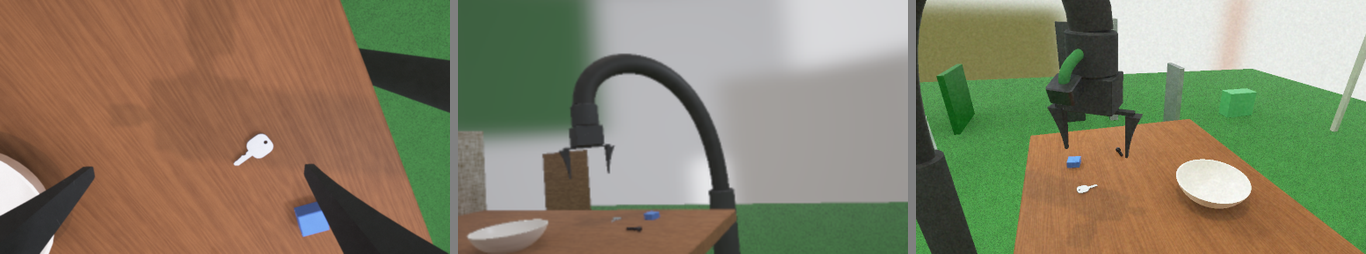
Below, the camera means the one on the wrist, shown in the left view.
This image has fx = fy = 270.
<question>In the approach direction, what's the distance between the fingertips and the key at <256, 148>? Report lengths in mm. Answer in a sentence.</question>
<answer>It's 119 millimeters.</answer>
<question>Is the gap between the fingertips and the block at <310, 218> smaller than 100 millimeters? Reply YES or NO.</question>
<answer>NO</answer>
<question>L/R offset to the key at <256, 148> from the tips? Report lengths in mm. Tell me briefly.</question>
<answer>Roughly 45 millimeters right.</answer>
